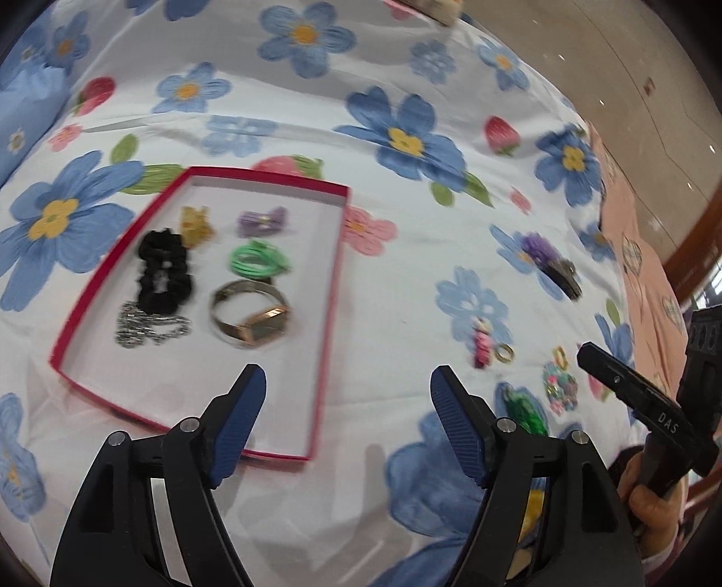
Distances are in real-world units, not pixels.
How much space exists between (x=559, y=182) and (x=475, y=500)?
0.79m

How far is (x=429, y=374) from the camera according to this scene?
0.22 meters

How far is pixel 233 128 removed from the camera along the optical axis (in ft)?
1.14

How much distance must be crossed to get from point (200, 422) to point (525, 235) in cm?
57.3

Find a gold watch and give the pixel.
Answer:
(253, 313)

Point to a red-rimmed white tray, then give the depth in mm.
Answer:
[336, 252], 273 mm

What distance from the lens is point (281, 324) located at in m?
0.20

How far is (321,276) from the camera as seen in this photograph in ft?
0.83

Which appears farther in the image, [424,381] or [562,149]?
[562,149]

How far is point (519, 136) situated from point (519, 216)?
240 mm

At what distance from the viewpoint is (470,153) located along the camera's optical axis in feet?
1.76

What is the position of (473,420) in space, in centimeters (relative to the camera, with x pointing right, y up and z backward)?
(4.0, -3.9, -7.6)

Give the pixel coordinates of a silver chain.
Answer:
(150, 327)

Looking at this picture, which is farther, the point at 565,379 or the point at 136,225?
the point at 565,379

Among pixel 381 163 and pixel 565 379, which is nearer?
pixel 565 379

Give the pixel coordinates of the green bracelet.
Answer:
[525,413]

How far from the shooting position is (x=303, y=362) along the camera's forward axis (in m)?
0.20

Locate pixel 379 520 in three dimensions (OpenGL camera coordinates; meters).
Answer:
(0.020, -0.138, -0.131)

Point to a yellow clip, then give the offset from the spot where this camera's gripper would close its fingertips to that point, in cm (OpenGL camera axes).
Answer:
(196, 223), offset (-14.7, 10.7, -10.5)

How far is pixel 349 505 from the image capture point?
0.433ft

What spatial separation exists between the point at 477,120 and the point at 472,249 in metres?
0.41

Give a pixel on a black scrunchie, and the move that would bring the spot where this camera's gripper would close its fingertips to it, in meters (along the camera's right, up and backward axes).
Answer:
[163, 270], offset (-0.160, 0.058, -0.073)

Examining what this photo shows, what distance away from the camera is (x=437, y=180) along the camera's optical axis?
448 mm
